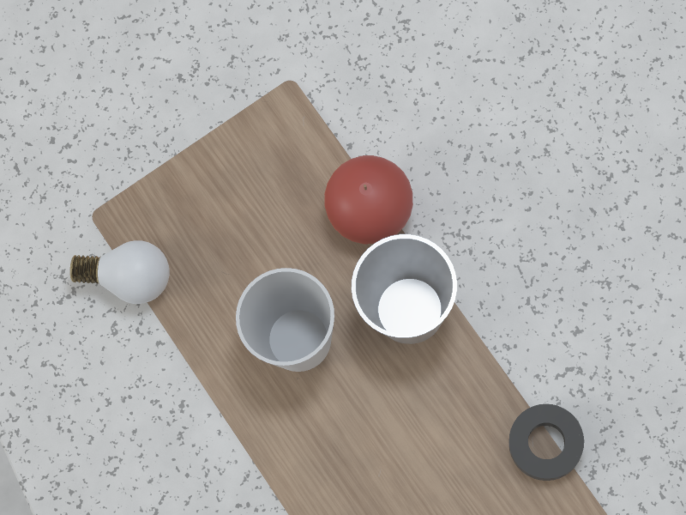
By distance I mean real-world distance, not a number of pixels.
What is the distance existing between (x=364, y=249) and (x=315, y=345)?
0.325ft

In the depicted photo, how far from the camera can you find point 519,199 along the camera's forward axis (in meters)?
1.57

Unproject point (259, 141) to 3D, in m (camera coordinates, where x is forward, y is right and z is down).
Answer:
(1.598, -0.078, -0.108)

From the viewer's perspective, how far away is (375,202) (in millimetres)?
1500

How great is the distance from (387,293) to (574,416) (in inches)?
7.91

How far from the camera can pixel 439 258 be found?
4.806 feet

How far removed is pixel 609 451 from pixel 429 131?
335 mm

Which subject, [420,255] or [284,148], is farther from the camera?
[284,148]

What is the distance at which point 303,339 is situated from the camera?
154.7 centimetres

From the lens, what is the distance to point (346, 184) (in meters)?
1.51

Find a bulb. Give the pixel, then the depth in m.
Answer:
(125, 271), 1.522 m

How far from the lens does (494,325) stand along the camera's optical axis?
5.057 feet

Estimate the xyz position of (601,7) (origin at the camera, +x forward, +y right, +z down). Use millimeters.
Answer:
(1601, 241, -233)

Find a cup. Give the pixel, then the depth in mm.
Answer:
(404, 287), 1550 mm

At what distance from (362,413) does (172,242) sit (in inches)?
9.34

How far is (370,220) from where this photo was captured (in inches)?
59.18

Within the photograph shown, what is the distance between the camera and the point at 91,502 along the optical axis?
1536 millimetres
